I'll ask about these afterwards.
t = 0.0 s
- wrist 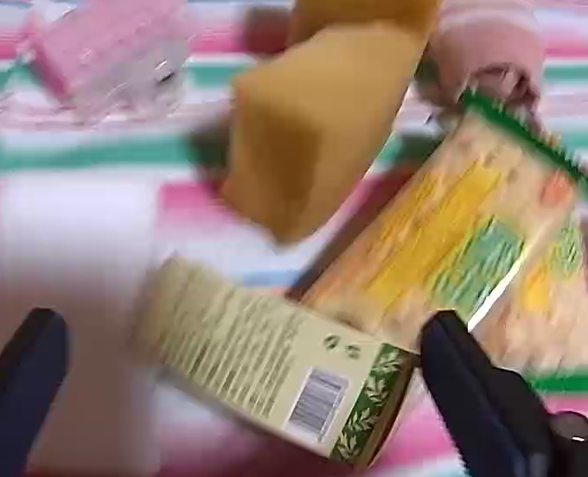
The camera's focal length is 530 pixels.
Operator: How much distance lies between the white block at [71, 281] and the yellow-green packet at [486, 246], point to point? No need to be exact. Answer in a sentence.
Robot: The direct distance between the white block at [71, 281] and the yellow-green packet at [486, 246] works out to 12 cm.
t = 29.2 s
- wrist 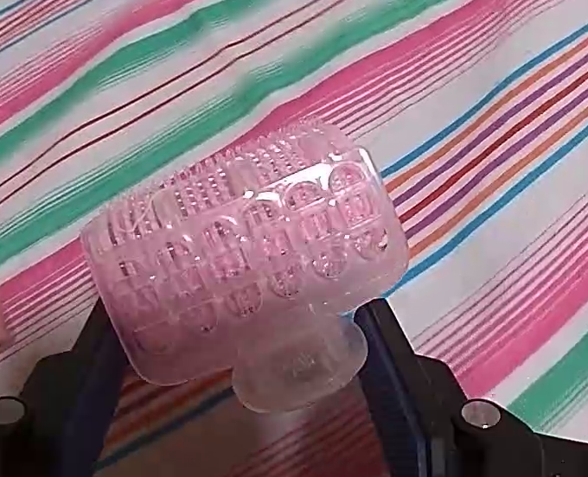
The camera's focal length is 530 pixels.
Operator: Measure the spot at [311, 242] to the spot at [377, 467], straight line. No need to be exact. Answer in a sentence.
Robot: Between the spot at [311, 242] and the spot at [377, 467], the distance is 6 cm.
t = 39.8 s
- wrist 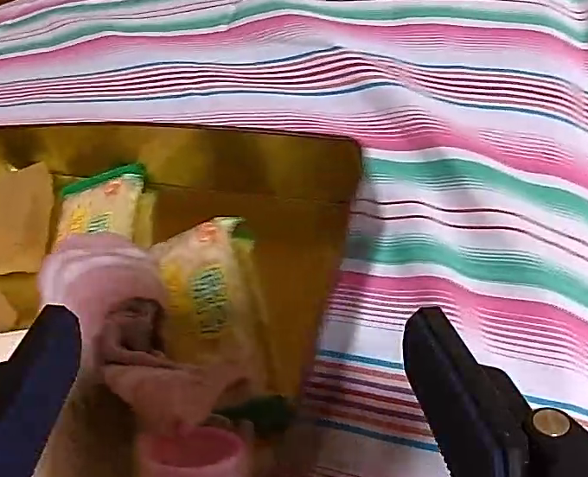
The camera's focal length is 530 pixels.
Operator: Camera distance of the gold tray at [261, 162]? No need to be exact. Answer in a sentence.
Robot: In this image, the depth of the gold tray at [261, 162] is roughly 25 cm.
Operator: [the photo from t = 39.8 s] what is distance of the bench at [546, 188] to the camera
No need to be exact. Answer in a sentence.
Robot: The z-distance from the camera to the bench at [546, 188] is 23 cm.
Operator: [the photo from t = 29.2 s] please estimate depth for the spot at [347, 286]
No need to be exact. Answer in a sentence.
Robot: From the lens, the spot at [347, 286] is about 11 cm away.
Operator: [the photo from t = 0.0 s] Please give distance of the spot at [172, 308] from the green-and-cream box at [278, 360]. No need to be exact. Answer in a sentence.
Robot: The Euclidean distance from the spot at [172, 308] to the green-and-cream box at [278, 360] measures 3 cm.
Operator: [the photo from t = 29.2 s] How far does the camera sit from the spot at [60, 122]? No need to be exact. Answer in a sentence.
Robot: The spot at [60, 122] lies at roughly 18 cm from the camera.
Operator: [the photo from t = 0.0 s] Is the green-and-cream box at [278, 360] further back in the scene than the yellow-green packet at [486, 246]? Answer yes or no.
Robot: no
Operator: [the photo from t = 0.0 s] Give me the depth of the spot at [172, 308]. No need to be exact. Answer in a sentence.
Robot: The spot at [172, 308] lies at roughly 14 cm from the camera.
